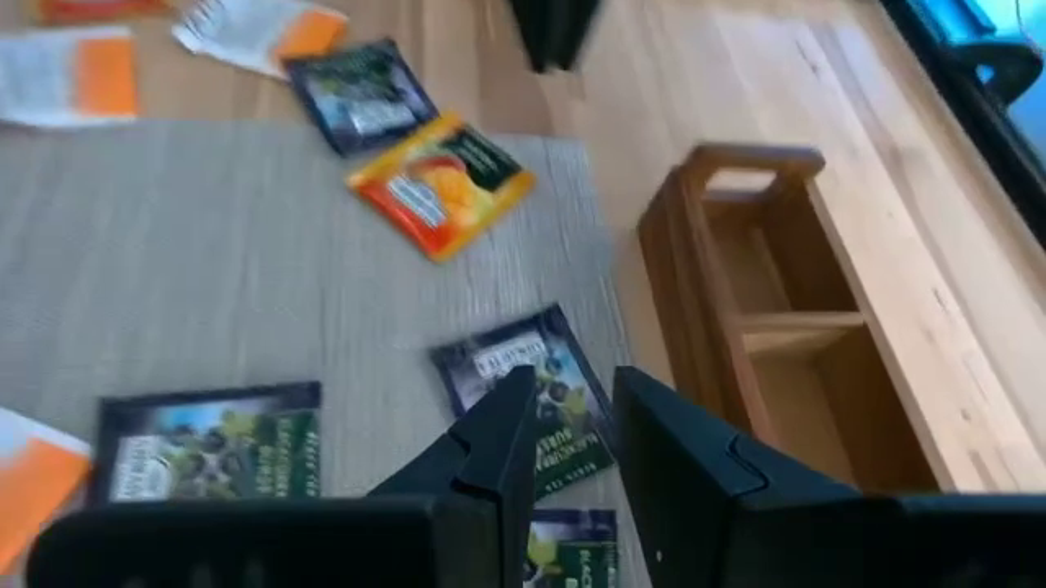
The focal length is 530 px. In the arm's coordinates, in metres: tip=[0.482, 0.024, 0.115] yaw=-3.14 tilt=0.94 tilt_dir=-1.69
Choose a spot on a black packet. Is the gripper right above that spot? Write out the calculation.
Black packet: at (566, 394)
Where the gripper would land: (513, 503)
Gap right in the picture ≈ 0.021 m
Gap up in the picture ≈ 0.046 m
Picture right, in the arm's axes = (cos(yaw), sin(yaw)) = (cos(-3.14), sin(-3.14)) = (-1.000, -0.002)
Picture up, in the arm's axes = (-sin(yaw), cos(yaw)) = (0.002, -1.000)
Move = gap right × picture right + gap up × picture up = 0.021 × (-1.000, -0.002) + 0.046 × (0.002, -1.000) = (-0.021, -0.046) m
Goal = tip + move = (0.482, 0.024) + (-0.021, -0.046) = (0.461, -0.022) m
Distance to move = √((-0.021)² + (-0.046)²) = 0.051 m
Lined up (within 0.02 m)? 0.051 ≥ 0.02, so no
